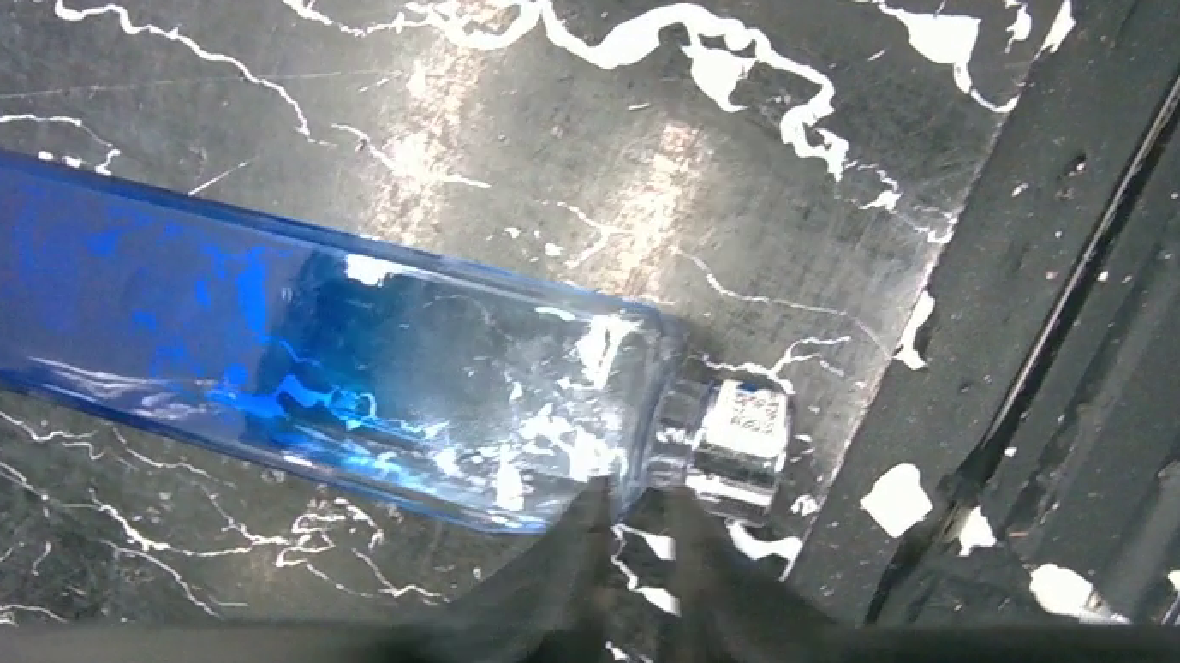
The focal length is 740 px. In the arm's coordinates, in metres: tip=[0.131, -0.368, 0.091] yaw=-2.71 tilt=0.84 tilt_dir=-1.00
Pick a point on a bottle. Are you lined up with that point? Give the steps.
Bottle: at (442, 382)
Spot straight below the gripper: (678, 458)
Offset right in the picture ≈ -0.063 m
Offset up in the picture ≈ 0.023 m
Picture right, in the arm's axes = (cos(yaw), sin(yaw)) = (cos(-2.71), sin(-2.71)) = (-0.908, -0.418)
Picture up, in the arm's axes = (-sin(yaw), cos(yaw)) = (0.418, -0.908)
Move = offset right * picture right + offset up * picture up = -0.063 * (-0.908, -0.418) + 0.023 * (0.418, -0.908) = (0.067, 0.005) m
Target = tip + move = (0.131, -0.368) + (0.067, 0.005) = (0.198, -0.363) m
Distance to move = sqrt(0.067^2 + 0.005^2) = 0.067 m
Lined up (within 0.02 m)? 0.067 >= 0.02, so no
